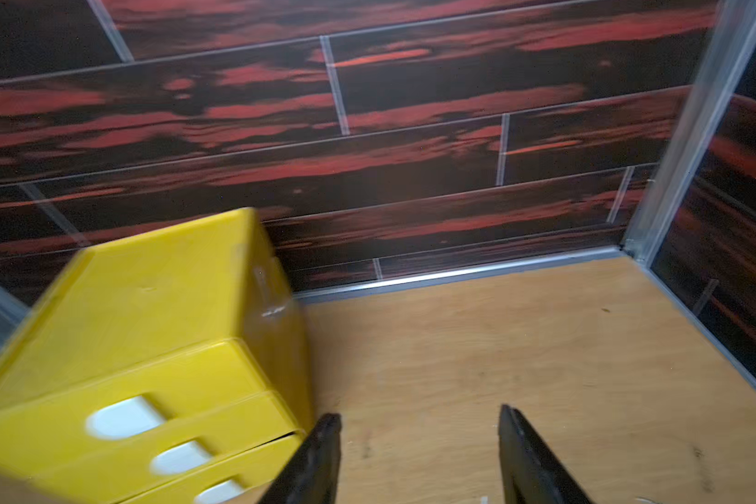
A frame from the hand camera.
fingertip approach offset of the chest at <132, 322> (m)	0.142
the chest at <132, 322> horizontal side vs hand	left
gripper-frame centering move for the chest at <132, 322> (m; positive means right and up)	-0.237, -0.077
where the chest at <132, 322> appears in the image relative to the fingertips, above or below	above
